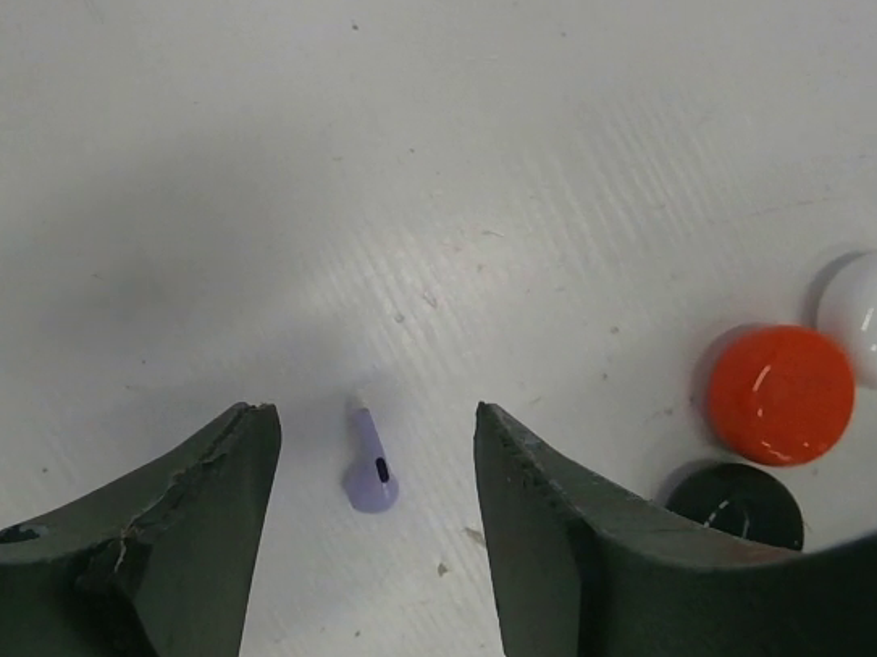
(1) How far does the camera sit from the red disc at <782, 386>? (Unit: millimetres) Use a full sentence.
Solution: The distance from the camera to the red disc at <782, 386> is 207 millimetres.
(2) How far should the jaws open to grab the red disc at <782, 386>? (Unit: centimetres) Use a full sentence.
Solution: The real-world width of the red disc at <782, 386> is close to 4.7 centimetres.
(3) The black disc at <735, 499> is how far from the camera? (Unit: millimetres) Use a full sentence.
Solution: Along the camera's viewing axis, the black disc at <735, 499> is 208 millimetres out.
